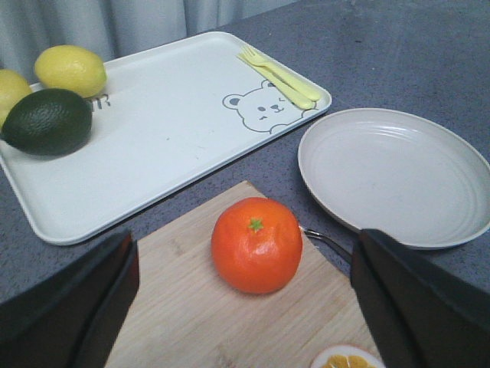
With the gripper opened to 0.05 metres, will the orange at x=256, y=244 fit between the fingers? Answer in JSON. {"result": false}
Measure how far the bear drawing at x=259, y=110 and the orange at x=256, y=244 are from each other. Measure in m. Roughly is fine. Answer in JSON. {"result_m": 0.26}
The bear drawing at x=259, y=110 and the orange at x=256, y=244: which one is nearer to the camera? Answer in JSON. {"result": "orange"}
